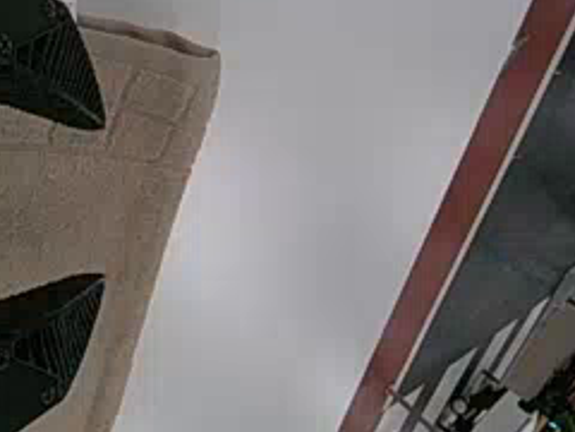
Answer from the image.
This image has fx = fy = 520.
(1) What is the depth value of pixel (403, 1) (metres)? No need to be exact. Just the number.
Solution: 0.4
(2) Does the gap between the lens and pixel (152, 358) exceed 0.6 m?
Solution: No
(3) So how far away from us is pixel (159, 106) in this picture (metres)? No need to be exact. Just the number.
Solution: 0.3
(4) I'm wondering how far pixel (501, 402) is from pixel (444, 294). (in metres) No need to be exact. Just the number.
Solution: 2.5
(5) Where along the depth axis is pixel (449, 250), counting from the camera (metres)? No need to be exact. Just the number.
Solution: 3.2
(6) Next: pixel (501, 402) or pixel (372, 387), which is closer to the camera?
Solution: pixel (372, 387)
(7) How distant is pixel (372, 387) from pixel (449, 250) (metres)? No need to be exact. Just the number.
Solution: 1.2
